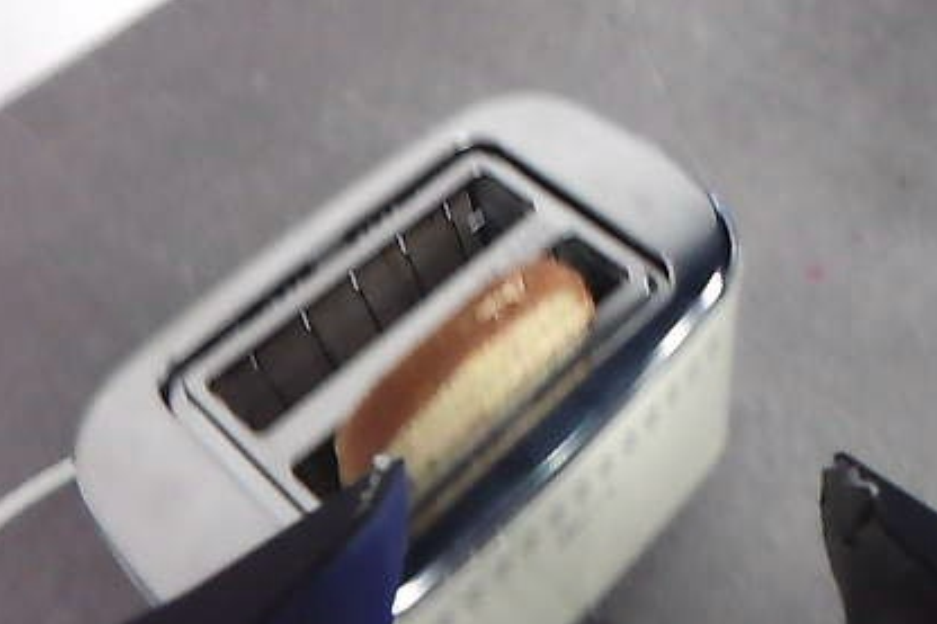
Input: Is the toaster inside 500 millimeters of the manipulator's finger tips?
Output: yes
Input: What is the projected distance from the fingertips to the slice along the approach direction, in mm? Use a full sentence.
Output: Projected onto the approach axis, the distance from the fingertips to the slice comes to 194 millimeters.
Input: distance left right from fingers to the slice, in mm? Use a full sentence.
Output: The TCP must translate sideways to align with the slice, by 50 millimeters to the left.
